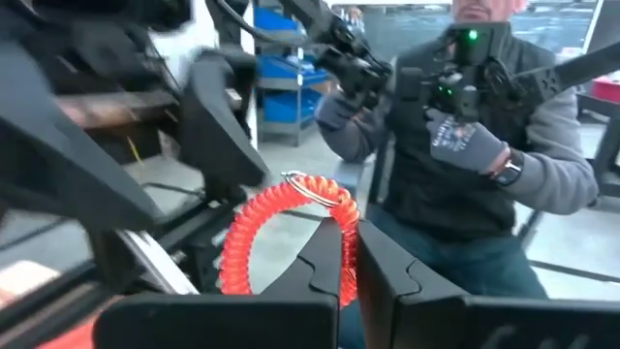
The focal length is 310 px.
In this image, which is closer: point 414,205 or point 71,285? Point 71,285
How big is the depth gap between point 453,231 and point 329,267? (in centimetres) 75.6 centimeters
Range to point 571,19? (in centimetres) 274.6 centimeters
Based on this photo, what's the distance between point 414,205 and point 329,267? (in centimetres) 81.0 centimeters
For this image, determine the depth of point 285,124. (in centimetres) 368.4 centimeters
